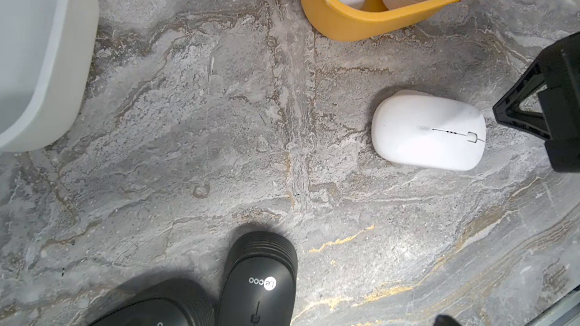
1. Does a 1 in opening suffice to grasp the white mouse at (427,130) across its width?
No.
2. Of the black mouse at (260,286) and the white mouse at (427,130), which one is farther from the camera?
The white mouse is more distant.
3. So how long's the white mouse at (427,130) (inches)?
About 4.0 in, I think.
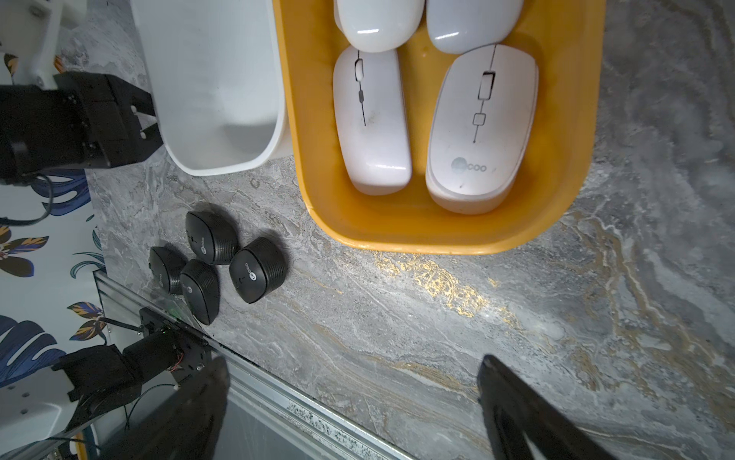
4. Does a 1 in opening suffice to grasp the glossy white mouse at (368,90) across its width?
No.
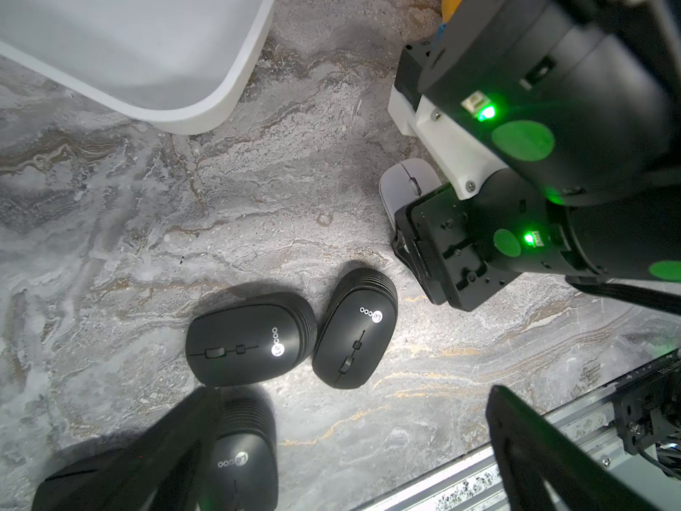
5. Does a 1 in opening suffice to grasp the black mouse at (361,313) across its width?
No.
